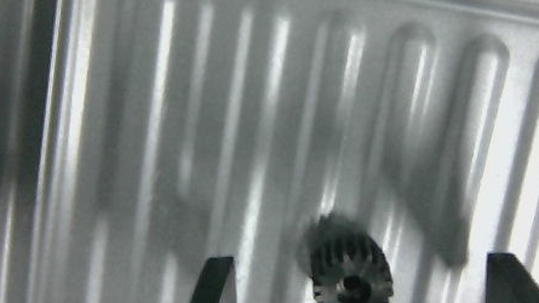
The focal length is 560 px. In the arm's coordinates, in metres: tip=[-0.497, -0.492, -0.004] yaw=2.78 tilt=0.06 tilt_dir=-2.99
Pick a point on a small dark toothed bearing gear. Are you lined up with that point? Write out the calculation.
Small dark toothed bearing gear: pixel (351, 270)
Going straight down, the gripper lands at: (358, 280)
Error right in the image ~ -0.004 m
Error up in the image ~ 0.008 m
Image right, in the arm's axes = (cos(yaw), sin(yaw)) = (cos(2.78), sin(2.78)) = (-0.935, 0.354)
Image up, in the arm's axes = (-sin(yaw), cos(yaw)) = (-0.354, -0.935)
Move = error right * image right + error up * image up = -0.004 * (-0.935, 0.354) + 0.008 * (-0.354, -0.935) = (0.001, -0.009) m
Goal = tip + move = (-0.497, -0.492) + (0.001, -0.009) = (-0.496, -0.501) m
Length of the move = sqrt(0.001**2 + (-0.009)**2) = 0.009 m
Lined up (within 0.02 m)? 0.009 < 0.02, so yes
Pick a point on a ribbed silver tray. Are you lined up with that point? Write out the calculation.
Ribbed silver tray: pixel (211, 62)
Going straight down, the gripper lands at: (358, 280)
Error right in the image ~ -0.039 m
Error up in the image ~ 0.063 m
Image right, in the arm's axes = (cos(yaw), sin(yaw)) = (cos(2.78), sin(2.78)) = (-0.935, 0.354)
Image up, in the arm's axes = (-sin(yaw), cos(yaw)) = (-0.354, -0.935)
Move = error right * image right + error up * image up = -0.039 * (-0.935, 0.354) + 0.063 * (-0.354, -0.935) = (0.014, -0.073) m
Goal = tip + move = (-0.497, -0.492) + (0.014, -0.073) = (-0.483, -0.565) m
Length of the move = sqrt(0.014**2 + (-0.073)**2) = 0.074 m
Lined up (within 0.02 m)? 0.074 >= 0.02, so no
